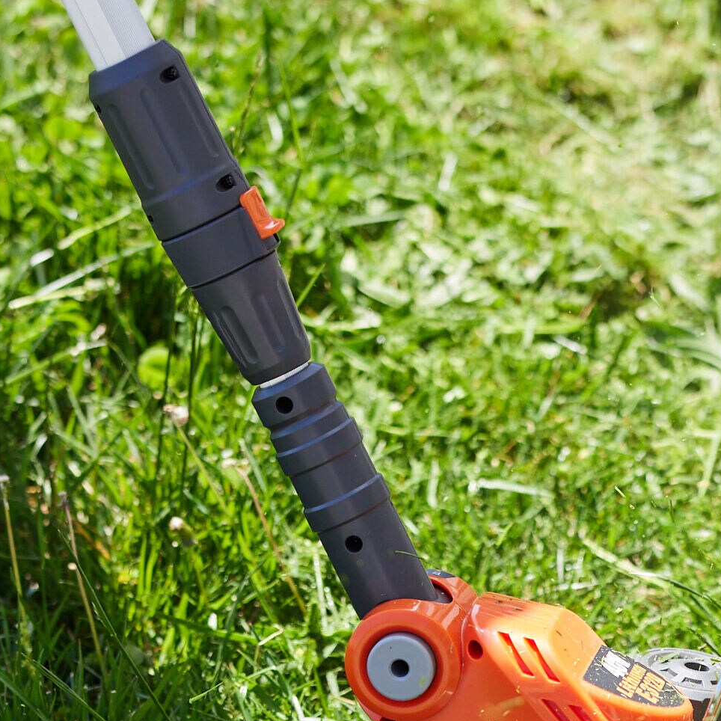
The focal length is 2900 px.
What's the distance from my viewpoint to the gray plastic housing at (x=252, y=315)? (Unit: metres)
1.21 metres

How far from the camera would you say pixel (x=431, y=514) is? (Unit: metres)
1.49 metres

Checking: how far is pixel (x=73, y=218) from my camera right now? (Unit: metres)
1.71 metres

